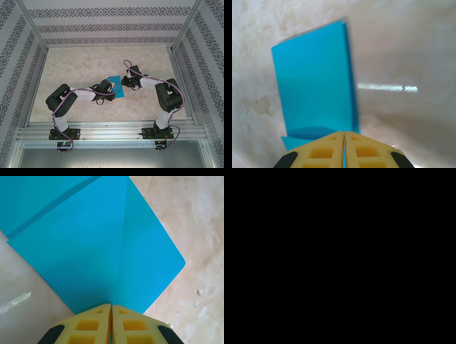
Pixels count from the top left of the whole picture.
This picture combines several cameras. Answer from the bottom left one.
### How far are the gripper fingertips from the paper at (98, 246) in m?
around 0.045 metres

